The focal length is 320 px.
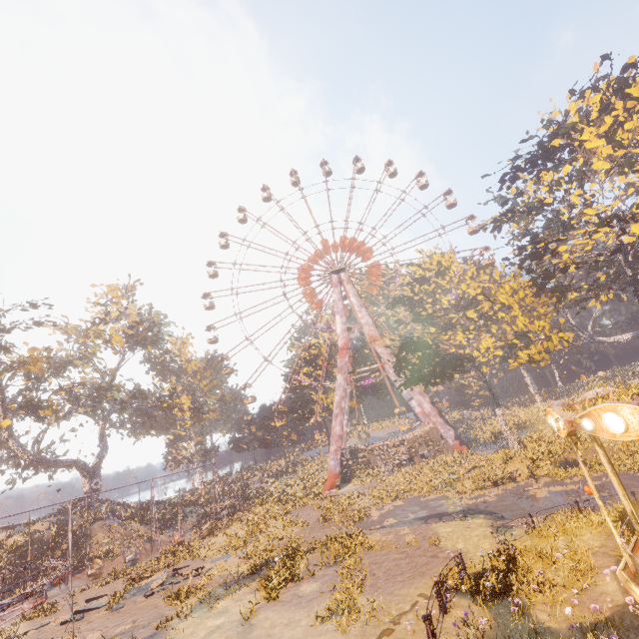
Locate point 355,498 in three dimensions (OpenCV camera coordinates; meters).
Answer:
(3.23, 15.87, 28.30)

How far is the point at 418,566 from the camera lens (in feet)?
42.9

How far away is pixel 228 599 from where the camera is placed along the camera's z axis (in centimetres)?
1455

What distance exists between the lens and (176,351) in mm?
70938

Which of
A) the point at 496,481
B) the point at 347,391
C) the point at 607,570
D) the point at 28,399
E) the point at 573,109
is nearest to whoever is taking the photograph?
the point at 607,570

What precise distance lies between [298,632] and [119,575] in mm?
21550

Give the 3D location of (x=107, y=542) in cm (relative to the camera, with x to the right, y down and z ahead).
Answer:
(-2053, 2160, 3092)

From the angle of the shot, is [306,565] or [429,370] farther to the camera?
[429,370]

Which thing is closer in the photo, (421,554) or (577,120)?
(421,554)

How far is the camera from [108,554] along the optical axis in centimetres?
2945

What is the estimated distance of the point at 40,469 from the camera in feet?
132

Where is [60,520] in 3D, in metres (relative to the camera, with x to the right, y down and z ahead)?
(-25.11, 19.50, 30.97)

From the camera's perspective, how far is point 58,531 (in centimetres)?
3031

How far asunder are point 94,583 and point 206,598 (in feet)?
58.3

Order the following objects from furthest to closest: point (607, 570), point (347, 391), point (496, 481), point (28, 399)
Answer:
1. point (347, 391)
2. point (28, 399)
3. point (496, 481)
4. point (607, 570)

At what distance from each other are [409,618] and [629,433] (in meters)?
8.99

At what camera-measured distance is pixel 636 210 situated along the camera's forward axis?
85.0 feet

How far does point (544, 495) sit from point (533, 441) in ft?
28.9

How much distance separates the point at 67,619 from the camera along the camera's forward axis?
17.5 m

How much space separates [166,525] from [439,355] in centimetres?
3558

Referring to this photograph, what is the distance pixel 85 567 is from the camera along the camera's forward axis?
28188 millimetres

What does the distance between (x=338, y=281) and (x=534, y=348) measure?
25714 millimetres

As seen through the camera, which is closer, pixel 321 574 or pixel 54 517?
pixel 321 574
